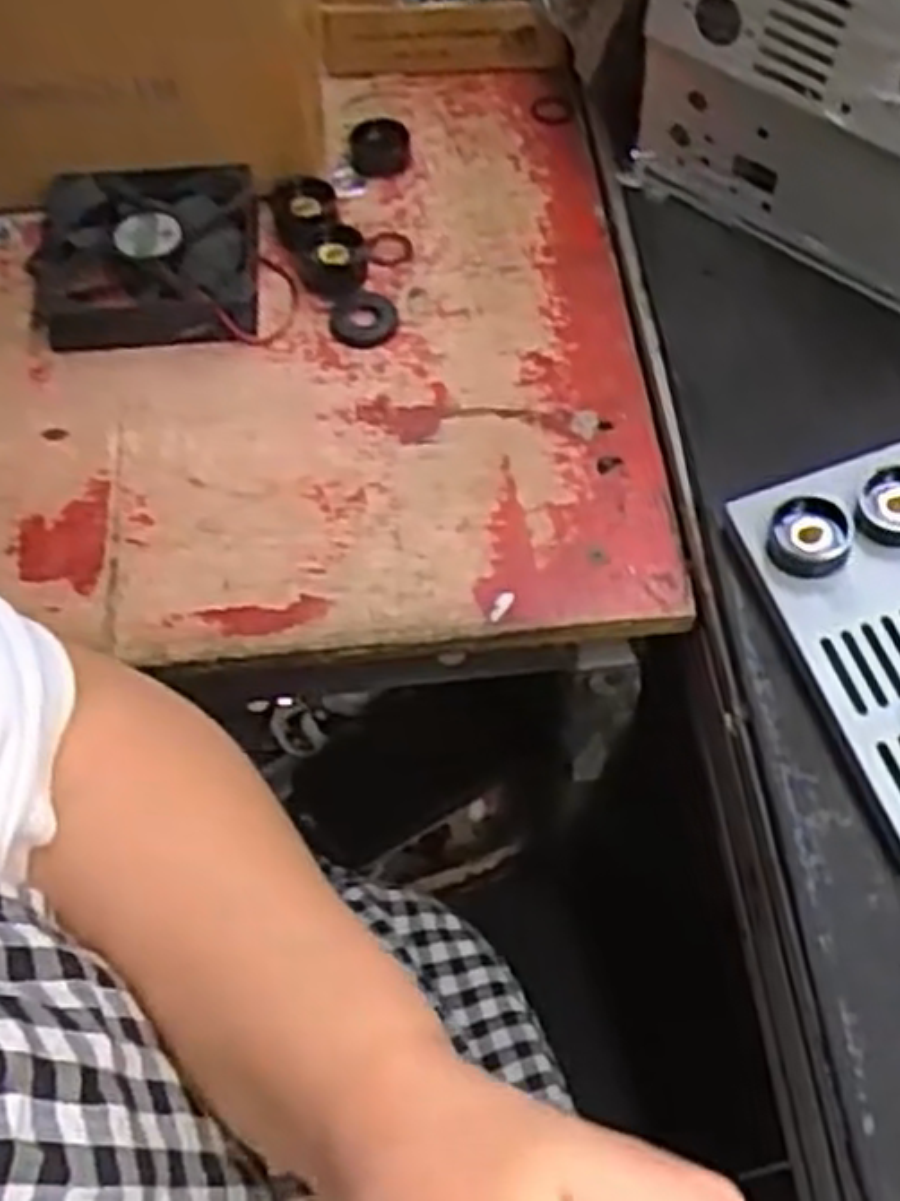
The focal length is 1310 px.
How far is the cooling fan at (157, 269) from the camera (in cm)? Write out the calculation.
Opposite edges: (27, 266), (257, 266)
Real size ≈ 10.9 cm
Size in pixels = 257 - 27 = 230 px
Distance = focal length × real size / size in pixels = 1310 × 10.9 / 230 = 62.1 cm
